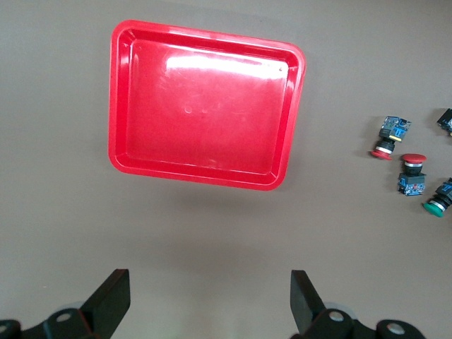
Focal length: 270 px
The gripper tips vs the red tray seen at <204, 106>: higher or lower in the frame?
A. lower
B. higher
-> A
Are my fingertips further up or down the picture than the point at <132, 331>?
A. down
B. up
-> B
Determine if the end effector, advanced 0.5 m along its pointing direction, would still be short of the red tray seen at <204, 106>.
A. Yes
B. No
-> B
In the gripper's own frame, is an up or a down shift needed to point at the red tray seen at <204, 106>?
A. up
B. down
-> A
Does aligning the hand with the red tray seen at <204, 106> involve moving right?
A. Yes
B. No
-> B
